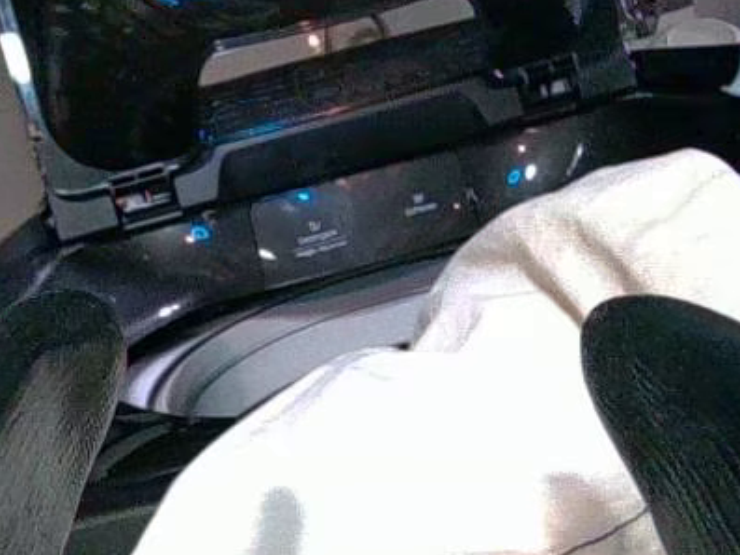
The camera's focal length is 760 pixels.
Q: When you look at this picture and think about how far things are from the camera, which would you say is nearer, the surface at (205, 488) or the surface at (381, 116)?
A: the surface at (205, 488)
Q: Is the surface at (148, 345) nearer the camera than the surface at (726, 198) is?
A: no
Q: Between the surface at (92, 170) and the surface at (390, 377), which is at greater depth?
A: the surface at (92, 170)
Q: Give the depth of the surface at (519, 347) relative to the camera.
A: approx. 22.1 cm
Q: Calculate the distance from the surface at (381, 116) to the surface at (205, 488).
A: approx. 43.9 cm
